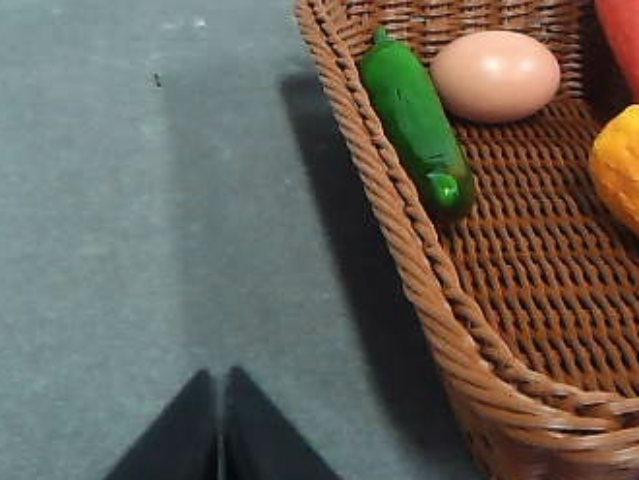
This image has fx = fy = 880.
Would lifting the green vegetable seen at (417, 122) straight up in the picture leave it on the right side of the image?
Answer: yes
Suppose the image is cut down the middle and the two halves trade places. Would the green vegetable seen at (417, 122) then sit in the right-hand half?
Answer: no
